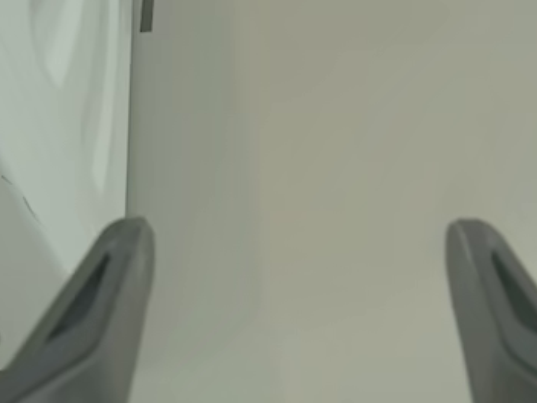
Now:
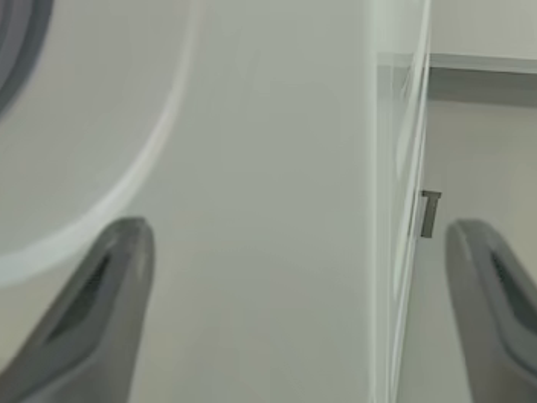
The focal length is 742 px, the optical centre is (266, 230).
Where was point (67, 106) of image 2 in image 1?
out of view
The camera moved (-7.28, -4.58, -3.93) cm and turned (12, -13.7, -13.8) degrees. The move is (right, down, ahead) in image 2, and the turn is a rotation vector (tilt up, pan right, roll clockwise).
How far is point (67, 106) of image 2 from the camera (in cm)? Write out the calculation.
Match in image 1: out of view, so can't triangulate
Depth ~ 32.3 cm
